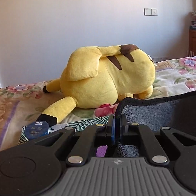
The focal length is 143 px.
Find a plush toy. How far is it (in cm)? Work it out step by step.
Position in the image: (109, 82)
Endpoints: (83, 46), (100, 106)
Apparent span = √((100 − 83)² + (106 − 46)²) = 62 px
Physical span ≈ 22.9 cm
Distance = focal length × physical span / apparent span = 143 × 22.9 / 62 = 52.8 cm
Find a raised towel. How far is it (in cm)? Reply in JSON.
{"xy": [184, 115], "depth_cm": 20.4}
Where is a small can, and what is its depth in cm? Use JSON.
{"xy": [36, 131], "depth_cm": 28.6}
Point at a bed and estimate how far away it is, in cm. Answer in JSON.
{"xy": [190, 74], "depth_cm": 76.8}
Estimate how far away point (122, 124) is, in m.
0.112
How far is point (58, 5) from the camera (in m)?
1.194
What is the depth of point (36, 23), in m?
1.199
